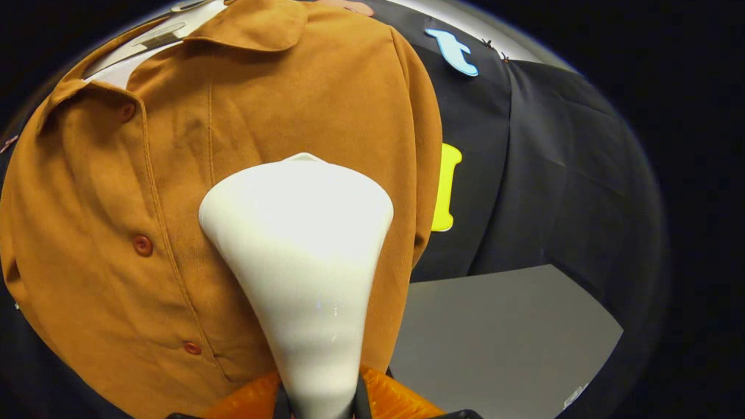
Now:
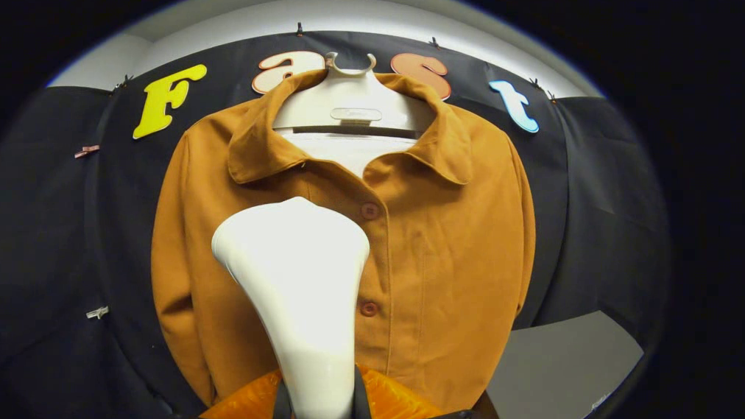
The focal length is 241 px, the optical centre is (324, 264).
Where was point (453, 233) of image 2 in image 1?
[259, 116]
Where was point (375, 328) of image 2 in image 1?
[160, 279]
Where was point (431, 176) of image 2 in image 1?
[217, 51]
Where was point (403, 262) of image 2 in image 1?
[175, 167]
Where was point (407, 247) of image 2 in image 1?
[181, 144]
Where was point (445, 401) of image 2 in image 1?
hidden
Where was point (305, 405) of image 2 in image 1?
moved
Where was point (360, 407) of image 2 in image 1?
on the gripper
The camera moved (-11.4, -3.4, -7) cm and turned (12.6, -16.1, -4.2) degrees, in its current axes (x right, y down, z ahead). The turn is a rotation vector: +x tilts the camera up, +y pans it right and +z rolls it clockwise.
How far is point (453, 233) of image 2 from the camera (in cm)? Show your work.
Match in image 1: (259, 116)
Lens distortion: too large to triangulate
Depth by eye ≈ 19.5 cm
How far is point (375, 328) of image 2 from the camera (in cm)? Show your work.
Match in image 1: (160, 279)
Lens distortion: too large to triangulate
Depth by eye ≈ 21.5 cm
